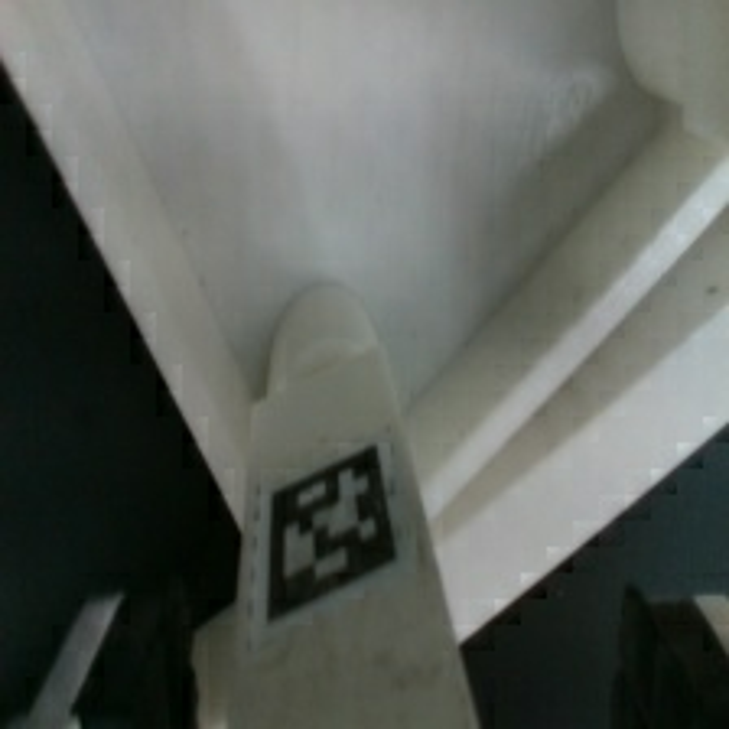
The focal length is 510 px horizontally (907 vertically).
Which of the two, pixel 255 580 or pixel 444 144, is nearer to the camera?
pixel 255 580

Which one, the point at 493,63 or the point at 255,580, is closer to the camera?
the point at 255,580

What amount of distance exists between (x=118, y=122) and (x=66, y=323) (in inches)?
1.43

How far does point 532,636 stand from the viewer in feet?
0.61

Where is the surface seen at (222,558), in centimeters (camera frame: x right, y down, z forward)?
(-4.6, 3.6, 16.3)

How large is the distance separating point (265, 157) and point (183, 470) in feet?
0.19

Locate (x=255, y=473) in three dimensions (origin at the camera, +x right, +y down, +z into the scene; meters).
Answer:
(-0.023, 0.013, 0.104)

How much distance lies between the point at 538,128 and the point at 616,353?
4.1 centimetres

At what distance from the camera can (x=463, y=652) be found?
184 mm

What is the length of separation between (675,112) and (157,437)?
15.8cm

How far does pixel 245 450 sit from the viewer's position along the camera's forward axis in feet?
0.43

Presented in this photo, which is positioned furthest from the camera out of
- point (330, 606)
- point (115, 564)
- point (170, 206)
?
point (115, 564)

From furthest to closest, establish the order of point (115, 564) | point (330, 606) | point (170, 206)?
point (115, 564), point (170, 206), point (330, 606)

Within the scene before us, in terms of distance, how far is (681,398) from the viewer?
0.465 feet

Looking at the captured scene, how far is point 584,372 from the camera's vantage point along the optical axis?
0.450 feet

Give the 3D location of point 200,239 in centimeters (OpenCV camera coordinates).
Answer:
(-4.6, -1.8, 13.9)

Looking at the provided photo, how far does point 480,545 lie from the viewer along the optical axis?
5.59 inches

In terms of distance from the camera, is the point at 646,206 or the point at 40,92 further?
the point at 646,206

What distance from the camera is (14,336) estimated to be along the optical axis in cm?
13.8

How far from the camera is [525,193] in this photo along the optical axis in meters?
0.15

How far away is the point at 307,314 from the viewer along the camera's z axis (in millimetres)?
138

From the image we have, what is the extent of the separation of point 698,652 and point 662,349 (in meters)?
0.08

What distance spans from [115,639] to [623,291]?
0.407 ft
